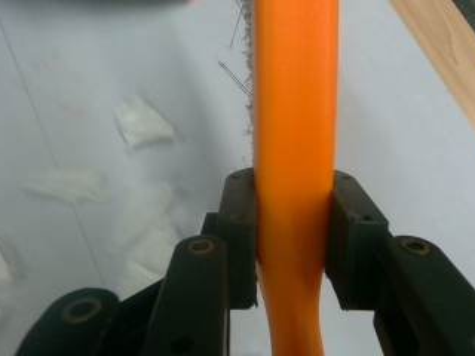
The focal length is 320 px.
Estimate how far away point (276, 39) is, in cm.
8.0
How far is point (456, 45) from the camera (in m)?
0.323
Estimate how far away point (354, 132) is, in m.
0.244
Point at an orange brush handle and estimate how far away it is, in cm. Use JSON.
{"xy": [296, 24], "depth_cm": 7.9}
